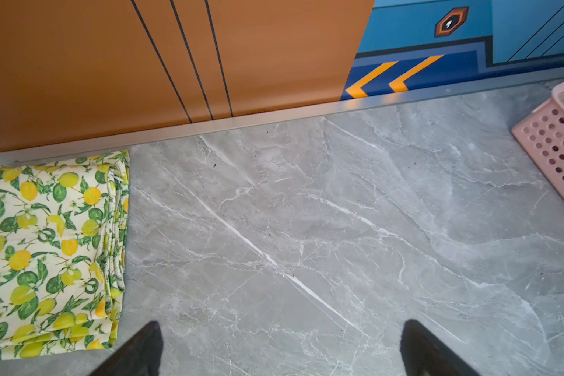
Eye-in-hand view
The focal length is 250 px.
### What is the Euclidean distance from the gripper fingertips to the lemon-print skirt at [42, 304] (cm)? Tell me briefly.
That's about 36.8cm.

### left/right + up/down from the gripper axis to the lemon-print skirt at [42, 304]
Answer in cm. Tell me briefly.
Shift 29.5cm left and 16.1cm down.

